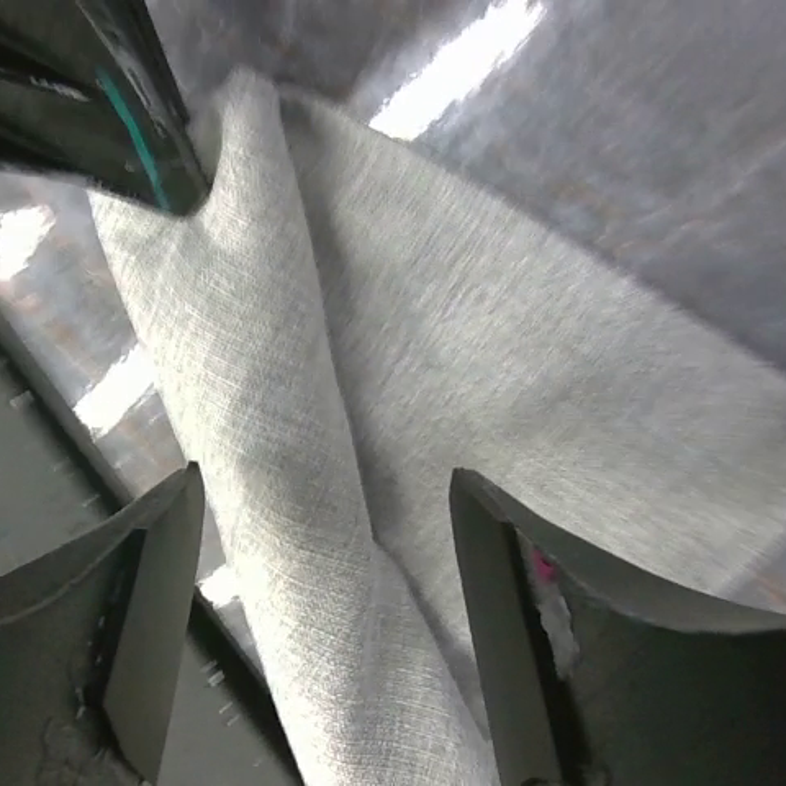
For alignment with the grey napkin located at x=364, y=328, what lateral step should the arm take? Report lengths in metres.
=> right: 0.011 meters
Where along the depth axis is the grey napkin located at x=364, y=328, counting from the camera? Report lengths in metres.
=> 0.182 meters
